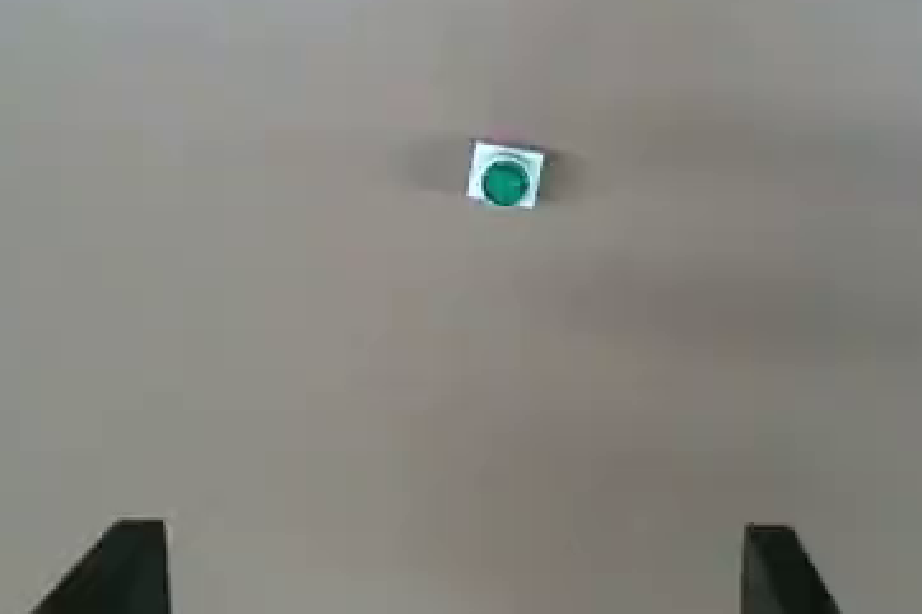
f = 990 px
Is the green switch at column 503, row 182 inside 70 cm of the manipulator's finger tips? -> Yep.
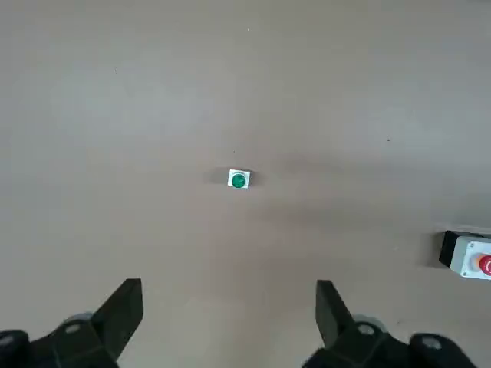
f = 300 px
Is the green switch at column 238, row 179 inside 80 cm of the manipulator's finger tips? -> Yep.
